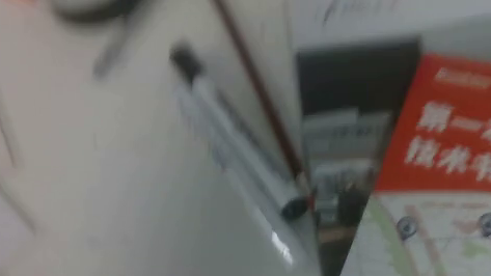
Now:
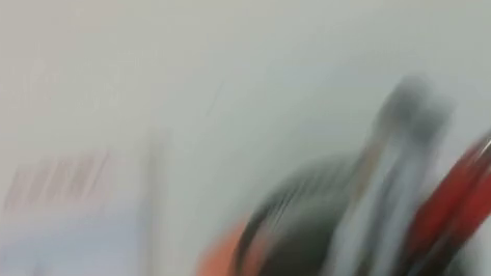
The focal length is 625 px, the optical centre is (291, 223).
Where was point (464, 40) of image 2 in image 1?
out of view
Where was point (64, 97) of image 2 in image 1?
out of view
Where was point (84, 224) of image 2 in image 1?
out of view
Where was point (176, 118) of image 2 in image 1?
out of view
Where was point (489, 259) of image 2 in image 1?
out of view
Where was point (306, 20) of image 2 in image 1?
out of view
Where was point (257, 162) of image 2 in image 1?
out of view
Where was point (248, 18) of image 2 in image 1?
out of view
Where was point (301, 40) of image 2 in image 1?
out of view
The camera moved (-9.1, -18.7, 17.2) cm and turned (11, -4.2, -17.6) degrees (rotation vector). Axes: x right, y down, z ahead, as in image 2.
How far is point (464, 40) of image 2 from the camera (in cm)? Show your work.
Same point in image 1: out of view, so can't triangulate
Depth by eye ≈ 47.6 cm
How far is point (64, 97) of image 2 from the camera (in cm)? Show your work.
Same point in image 1: out of view, so can't triangulate
Depth by eye ≈ 48.5 cm
